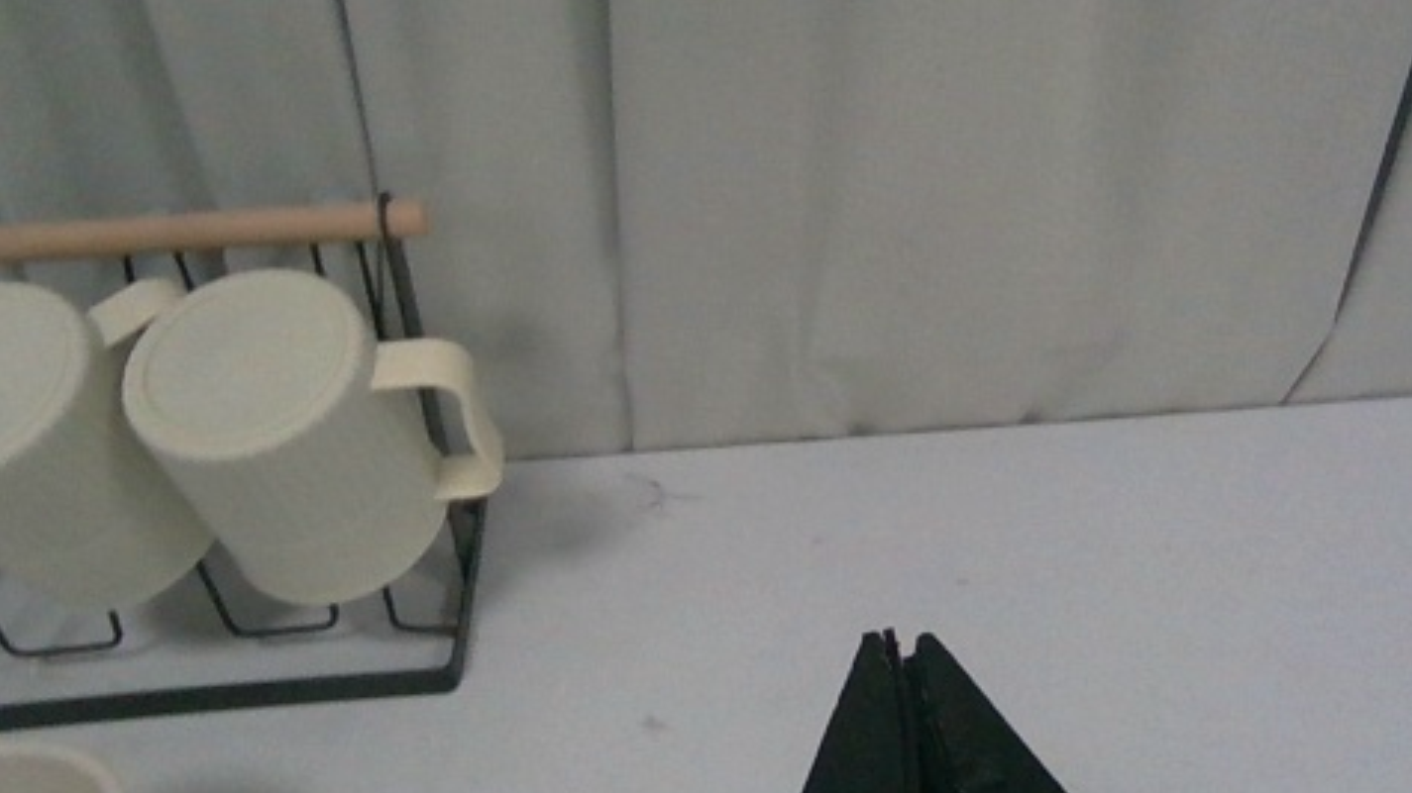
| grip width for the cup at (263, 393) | 9 cm |
